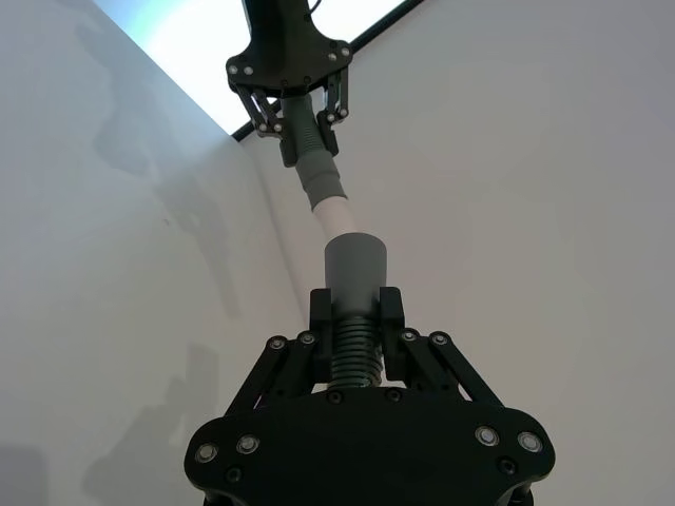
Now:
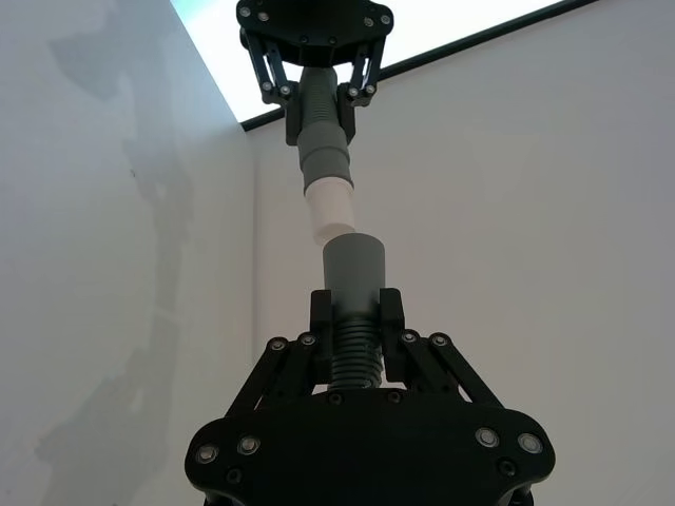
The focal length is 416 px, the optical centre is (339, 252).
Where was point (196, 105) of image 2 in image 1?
[193, 133]
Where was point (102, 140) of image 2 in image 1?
[136, 196]
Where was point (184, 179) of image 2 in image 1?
[207, 206]
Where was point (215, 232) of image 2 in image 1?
[247, 244]
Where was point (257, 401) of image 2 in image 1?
on the gripper
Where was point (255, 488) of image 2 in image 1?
on the gripper
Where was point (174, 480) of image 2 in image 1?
hidden
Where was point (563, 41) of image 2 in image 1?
out of view
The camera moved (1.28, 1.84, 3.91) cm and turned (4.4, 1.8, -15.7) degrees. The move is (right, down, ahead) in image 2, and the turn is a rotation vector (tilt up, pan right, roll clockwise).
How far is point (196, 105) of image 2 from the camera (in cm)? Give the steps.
In image 1: (193, 133)
Lens distortion: small
Without the rotation = (193, 133) rotated by (-4.4, -1.8, 15.7) degrees = (215, 129)
Disparity in y = 129 - 105 = 24 px
Pixels from centre = 129 - 252 = -123 px
Depth = (focal length * move down - pixels from centre * move ahead) / disparity = (416 * 1.84 - (-123) * 3.91) / 24 = (765.44 - (-480.93)) / 24 = 1246.37 / 24 = 51.9 cm
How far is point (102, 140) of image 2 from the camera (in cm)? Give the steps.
In image 1: (136, 196)
Lens distortion: small
Without the rotation = (136, 196) rotated by (-4.4, -1.8, 15.7) degrees = (141, 173)
Disparity in x = 141 - 102 = 39 px
Pixels from centre = 141 - 339 = -198 px
Depth = (focal length * move right - pixels from centre * move ahead) / disparity = (416 * 1.28 - (-198) * 3.91) / 39 = (532.48 - (-774.18)) / 39 = 1306.66 / 39 = 33.5 cm
